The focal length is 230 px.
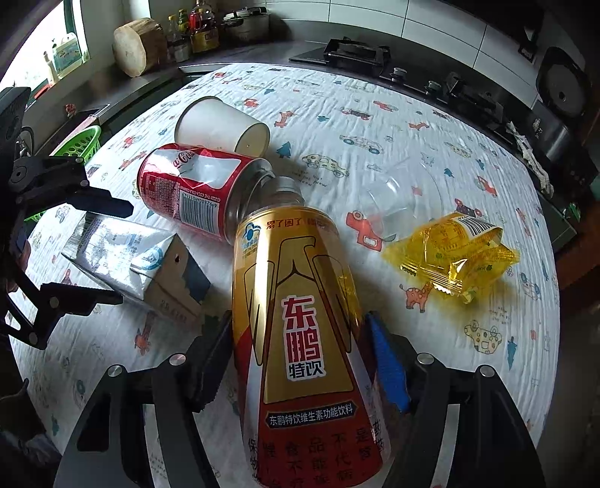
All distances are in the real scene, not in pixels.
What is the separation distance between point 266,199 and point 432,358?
0.403 ft

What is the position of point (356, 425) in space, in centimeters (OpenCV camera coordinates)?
(2.2, 6.5, 6.9)

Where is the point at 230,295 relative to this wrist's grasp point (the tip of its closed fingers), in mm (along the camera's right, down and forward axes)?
(-51, -8, 31)

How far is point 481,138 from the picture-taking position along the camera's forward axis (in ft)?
1.036

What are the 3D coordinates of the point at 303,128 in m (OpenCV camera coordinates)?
(0.005, -0.162, 0.262)

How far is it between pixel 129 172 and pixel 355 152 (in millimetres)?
288

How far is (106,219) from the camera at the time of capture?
0.114 meters

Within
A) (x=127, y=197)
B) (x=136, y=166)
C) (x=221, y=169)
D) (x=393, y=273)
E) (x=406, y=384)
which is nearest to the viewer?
(x=406, y=384)

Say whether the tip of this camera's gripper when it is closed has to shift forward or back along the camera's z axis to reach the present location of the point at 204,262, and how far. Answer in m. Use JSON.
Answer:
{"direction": "forward", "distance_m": 0.043}

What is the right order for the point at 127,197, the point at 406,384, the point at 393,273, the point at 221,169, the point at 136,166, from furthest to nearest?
1. the point at 136,166
2. the point at 127,197
3. the point at 393,273
4. the point at 221,169
5. the point at 406,384

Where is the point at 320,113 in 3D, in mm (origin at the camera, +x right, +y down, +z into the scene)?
(31, -204, 286)

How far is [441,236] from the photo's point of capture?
0.131 meters

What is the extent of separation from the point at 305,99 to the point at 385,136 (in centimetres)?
14.8

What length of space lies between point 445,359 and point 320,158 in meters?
0.225

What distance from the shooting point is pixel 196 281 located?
0.140 meters

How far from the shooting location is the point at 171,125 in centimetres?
28.1

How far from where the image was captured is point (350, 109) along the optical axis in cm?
29.9

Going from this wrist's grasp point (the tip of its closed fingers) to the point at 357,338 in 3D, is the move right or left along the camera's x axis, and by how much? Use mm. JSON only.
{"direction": "right", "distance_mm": 24}

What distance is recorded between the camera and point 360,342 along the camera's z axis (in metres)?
0.091

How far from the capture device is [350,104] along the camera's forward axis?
1.020 feet

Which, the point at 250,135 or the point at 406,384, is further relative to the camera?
the point at 250,135

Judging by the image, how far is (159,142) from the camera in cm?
25.8

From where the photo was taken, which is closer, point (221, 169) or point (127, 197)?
point (221, 169)

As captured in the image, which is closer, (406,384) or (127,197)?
(406,384)

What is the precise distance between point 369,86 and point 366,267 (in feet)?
1.381

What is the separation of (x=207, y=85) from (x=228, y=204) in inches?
17.10

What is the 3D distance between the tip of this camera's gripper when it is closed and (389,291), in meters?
0.076
